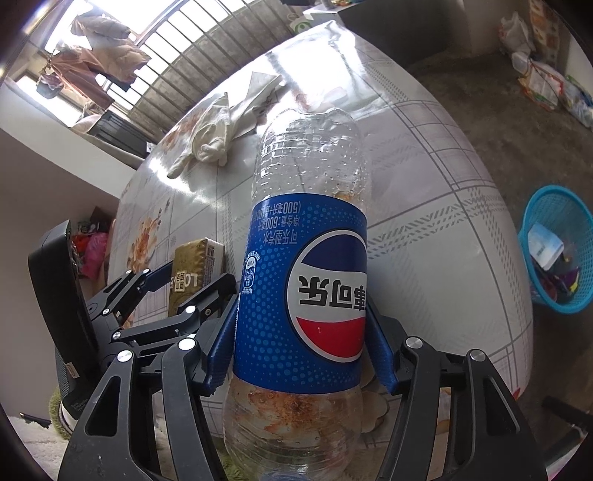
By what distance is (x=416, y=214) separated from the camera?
12.9 centimetres

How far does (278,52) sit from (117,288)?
0.447m

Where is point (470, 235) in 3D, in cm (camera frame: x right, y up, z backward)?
(9.8, 0.5, -10.8)

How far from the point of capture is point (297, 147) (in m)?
0.110

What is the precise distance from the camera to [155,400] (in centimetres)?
19.2

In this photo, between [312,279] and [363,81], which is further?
[363,81]

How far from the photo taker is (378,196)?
0.145 metres

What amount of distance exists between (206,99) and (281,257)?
0.477 metres

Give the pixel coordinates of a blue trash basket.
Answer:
(556,252)

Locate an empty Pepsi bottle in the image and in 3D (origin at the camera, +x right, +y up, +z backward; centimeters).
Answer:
[307, 281], at (0.1, -1.4, -8.4)

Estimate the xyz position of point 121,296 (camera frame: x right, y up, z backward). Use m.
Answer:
(-0.161, -0.046, -0.148)

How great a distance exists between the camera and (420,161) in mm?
137

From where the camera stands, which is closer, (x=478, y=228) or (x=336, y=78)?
(x=478, y=228)

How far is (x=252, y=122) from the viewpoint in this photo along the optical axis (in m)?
0.248

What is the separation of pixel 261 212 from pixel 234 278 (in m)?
0.099

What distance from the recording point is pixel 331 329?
0.081 m

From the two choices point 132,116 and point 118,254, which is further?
point 132,116

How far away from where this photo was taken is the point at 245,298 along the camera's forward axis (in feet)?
0.297

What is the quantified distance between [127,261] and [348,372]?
0.438m
